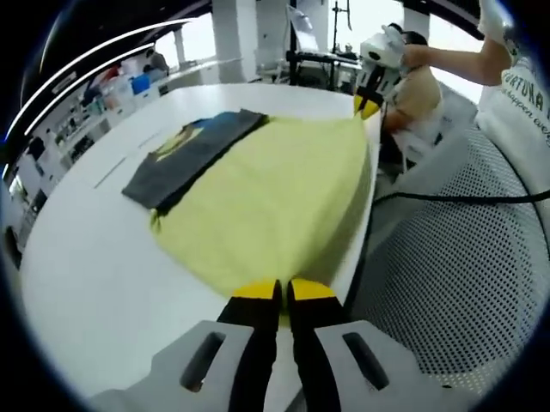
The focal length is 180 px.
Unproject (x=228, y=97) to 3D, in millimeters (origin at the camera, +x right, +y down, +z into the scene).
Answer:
(-198, -382, 565)

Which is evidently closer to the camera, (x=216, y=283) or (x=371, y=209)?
(x=216, y=283)

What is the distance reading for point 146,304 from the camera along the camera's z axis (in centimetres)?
14.0

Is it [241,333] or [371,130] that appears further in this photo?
[371,130]

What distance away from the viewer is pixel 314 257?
5.65 inches

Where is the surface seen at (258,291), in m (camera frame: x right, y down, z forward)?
(-0.014, 0.050, 0.093)

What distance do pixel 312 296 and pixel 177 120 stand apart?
1.959 ft

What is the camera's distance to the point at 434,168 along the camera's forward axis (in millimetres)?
153

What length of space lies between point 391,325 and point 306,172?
8.64 inches

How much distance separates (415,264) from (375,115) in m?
0.472

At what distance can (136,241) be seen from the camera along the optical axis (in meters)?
0.193

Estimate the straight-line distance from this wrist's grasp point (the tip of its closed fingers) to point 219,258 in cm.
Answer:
8.7

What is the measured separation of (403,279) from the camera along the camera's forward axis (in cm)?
12.4

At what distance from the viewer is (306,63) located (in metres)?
1.684

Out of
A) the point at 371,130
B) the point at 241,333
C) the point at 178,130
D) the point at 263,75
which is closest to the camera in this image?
the point at 241,333

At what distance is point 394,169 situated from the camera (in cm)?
91.4

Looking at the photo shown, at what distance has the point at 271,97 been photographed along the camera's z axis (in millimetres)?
527

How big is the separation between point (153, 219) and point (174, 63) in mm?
5788

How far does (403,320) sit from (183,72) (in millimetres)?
3586

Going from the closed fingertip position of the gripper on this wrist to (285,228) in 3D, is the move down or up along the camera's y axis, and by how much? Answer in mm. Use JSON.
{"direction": "up", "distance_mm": 22}

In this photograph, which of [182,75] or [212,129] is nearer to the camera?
[212,129]

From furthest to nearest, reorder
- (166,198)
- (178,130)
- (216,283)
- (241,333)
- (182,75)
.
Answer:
(182,75), (178,130), (166,198), (216,283), (241,333)

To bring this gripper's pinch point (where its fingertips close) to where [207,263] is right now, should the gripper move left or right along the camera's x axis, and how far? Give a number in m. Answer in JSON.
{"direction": "left", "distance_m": 0.079}

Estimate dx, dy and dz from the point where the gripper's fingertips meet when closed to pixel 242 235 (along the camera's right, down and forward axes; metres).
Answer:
(-0.042, -0.013, 0.073)

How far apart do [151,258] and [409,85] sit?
1123 mm

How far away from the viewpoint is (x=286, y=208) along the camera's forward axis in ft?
0.711

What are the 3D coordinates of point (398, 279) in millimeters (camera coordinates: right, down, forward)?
(105, 70, 130)
